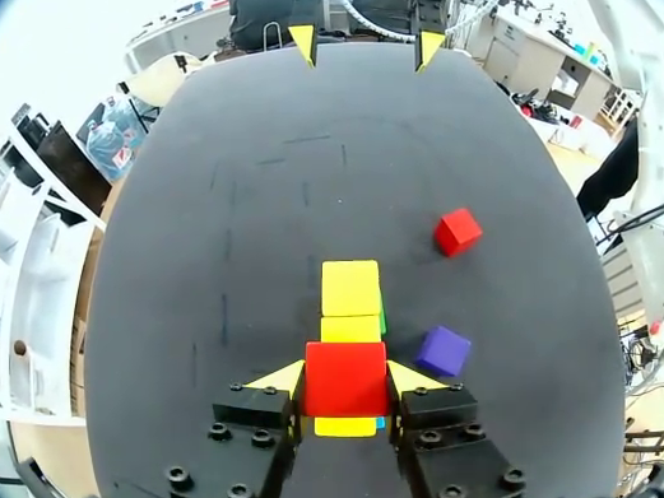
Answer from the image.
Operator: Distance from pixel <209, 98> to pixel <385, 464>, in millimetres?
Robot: Measured point to point, pixel <385, 464> and pixel <209, 98> are 582 millimetres apart.
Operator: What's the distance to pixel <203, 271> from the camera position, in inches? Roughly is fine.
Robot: Measured from the camera, pixel <203, 271> is 10 inches away.
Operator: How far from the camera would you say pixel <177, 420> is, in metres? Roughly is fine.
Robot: From where the picture was taken, pixel <177, 420> is about 0.18 metres away.
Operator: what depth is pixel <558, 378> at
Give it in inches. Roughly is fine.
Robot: The distance between the lens and pixel <558, 378> is 7 inches.
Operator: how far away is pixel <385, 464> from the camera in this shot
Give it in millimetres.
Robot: Pixel <385, 464> sits 163 millimetres from the camera.
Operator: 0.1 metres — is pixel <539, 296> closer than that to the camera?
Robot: nope
